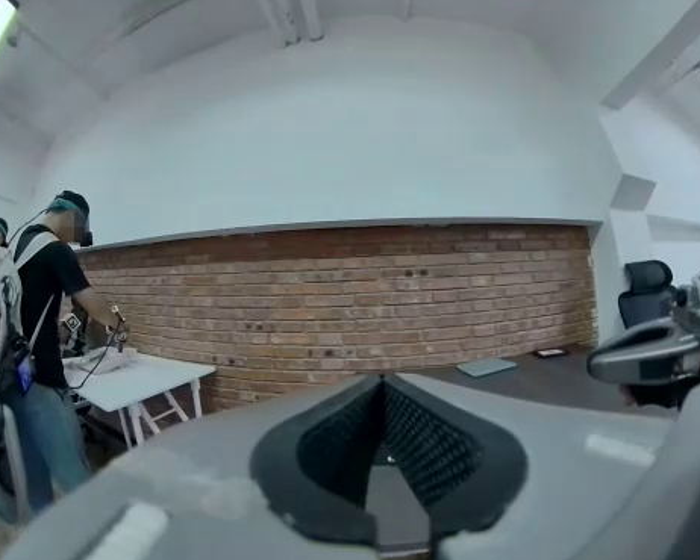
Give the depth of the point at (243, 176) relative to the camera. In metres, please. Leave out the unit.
0.961
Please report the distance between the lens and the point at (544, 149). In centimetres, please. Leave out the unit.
77.9
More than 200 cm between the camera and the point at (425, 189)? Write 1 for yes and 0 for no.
0
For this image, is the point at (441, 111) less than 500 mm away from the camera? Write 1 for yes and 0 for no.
0
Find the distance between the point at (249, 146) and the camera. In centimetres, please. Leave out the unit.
97.1
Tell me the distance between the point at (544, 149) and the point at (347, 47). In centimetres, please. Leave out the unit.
124.2
